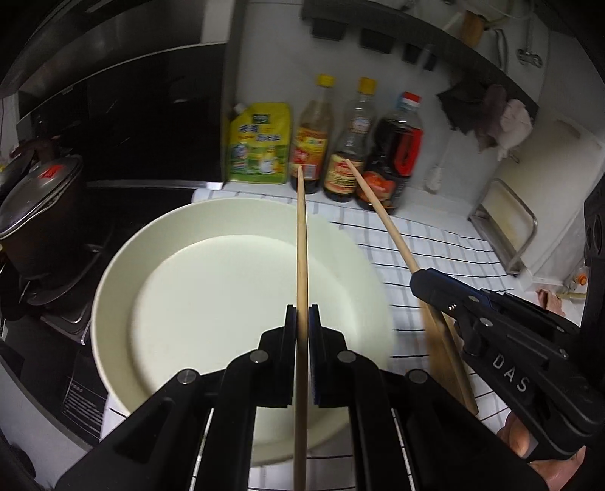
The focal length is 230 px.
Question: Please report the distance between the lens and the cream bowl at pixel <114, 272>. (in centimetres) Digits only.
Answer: 18.2

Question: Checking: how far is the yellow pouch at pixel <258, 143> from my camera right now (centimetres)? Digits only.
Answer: 43.0

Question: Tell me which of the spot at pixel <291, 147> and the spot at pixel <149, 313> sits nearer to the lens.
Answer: spot at pixel <149, 313>

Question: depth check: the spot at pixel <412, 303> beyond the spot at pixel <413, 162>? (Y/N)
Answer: N

